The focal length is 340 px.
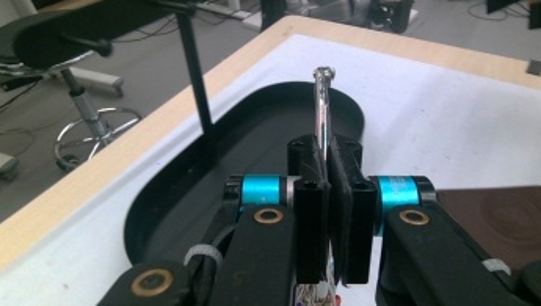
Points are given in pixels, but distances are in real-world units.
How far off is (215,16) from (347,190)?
238.0cm

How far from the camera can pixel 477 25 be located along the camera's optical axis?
1.95 m

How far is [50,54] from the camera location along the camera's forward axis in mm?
202

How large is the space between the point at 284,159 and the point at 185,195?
11.1 cm

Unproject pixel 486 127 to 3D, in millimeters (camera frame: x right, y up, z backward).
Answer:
(261, 30, -394)

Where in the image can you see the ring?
[322,105]

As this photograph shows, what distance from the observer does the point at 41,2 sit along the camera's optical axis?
80.81 inches

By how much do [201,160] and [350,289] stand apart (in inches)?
8.07

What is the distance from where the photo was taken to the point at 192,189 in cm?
35.7

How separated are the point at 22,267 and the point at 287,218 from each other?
0.34m

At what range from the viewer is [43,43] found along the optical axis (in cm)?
19.8

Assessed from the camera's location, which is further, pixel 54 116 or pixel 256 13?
pixel 256 13

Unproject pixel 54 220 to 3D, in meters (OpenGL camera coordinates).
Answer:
(-0.223, -0.070, -0.362)

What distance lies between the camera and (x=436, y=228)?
2.64 inches

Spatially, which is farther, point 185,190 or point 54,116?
point 54,116

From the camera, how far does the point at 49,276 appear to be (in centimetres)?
30.1

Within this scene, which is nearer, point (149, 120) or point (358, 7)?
point (149, 120)

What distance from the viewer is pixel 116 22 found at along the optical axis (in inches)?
8.96
